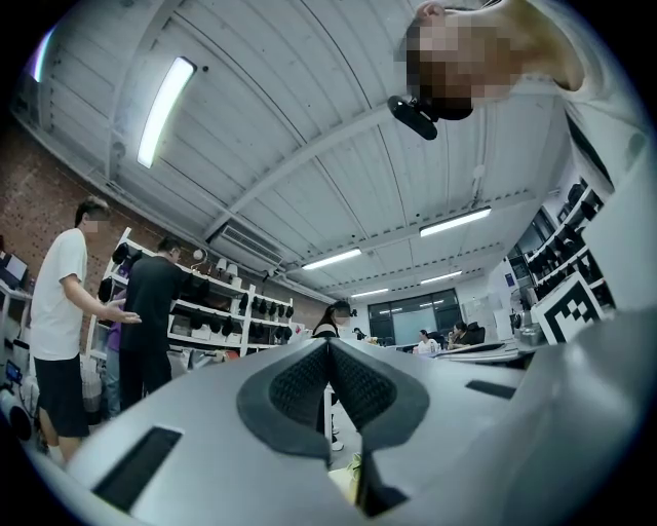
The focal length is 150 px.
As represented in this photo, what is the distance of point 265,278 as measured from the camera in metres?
3.129

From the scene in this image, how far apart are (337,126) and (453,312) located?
6.192 m

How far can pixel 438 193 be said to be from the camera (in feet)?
6.488

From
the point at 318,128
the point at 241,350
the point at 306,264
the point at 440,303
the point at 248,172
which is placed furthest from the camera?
the point at 440,303

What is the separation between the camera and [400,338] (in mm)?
5026

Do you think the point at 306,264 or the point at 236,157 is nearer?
the point at 236,157

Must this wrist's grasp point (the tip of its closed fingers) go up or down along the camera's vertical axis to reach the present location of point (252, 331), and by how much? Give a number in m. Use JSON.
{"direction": "down", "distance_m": 1.079}

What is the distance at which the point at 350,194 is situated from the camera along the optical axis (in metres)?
2.098

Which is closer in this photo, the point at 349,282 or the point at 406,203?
the point at 406,203

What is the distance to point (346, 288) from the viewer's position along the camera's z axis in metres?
5.054

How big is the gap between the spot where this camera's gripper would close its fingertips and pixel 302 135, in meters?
1.908

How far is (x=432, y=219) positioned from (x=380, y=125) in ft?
6.295

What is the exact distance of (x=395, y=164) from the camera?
1.655 m

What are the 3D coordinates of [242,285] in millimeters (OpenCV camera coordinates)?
(-1848, 482, 3127)

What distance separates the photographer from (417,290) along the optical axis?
16.828 ft

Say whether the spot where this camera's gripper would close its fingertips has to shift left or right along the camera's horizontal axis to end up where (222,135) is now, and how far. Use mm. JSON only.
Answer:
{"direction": "left", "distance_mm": 1169}

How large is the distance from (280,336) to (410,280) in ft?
14.131

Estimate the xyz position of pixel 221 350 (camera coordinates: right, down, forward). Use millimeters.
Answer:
(-1525, 1262, 1799)

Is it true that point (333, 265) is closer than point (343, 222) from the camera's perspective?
No

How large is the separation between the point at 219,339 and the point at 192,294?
2.410 ft

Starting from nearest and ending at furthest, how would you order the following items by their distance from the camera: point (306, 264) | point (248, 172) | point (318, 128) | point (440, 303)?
point (318, 128) < point (248, 172) < point (306, 264) < point (440, 303)

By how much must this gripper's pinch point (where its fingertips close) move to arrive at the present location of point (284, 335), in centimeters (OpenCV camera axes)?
(-85.7, 138.7, 275.5)

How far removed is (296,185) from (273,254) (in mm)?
1544

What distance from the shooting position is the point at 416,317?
4983 mm

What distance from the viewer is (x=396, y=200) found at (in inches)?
85.21

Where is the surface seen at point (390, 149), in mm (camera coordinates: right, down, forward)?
(724, -1309, 1485)

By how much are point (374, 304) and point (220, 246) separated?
17.624 ft
